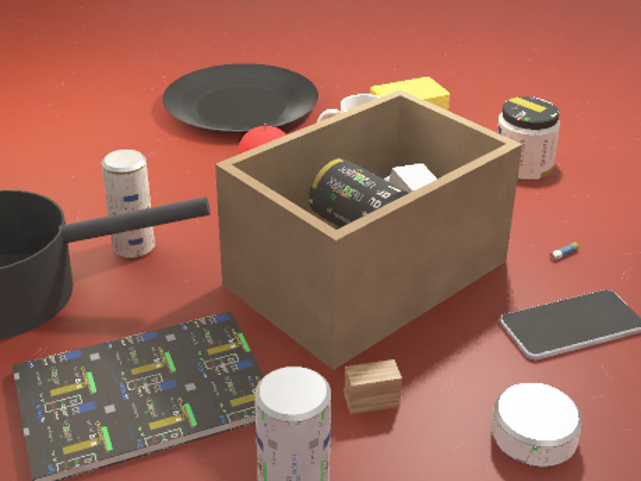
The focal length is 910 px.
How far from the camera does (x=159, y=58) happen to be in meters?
1.687

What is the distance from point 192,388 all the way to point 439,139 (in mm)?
443

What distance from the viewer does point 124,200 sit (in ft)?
3.645

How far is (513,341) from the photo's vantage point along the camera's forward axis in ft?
3.416

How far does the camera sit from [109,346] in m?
1.015

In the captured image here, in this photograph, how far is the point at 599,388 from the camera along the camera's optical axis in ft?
3.220

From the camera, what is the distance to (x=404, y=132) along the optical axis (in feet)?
3.935

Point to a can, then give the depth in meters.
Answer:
(126, 197), 1.109 meters

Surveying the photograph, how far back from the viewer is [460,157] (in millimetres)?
1139

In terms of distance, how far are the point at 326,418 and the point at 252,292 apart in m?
0.301

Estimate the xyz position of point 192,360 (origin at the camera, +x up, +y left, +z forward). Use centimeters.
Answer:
(-12.7, 13.8, 99.7)

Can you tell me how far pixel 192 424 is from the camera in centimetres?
92.1

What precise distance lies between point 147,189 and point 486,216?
414 millimetres

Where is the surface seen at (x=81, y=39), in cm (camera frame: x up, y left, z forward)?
(38.8, 46.2, 175.5)

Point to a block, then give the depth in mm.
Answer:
(372,386), 933 mm

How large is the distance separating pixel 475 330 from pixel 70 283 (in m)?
0.480
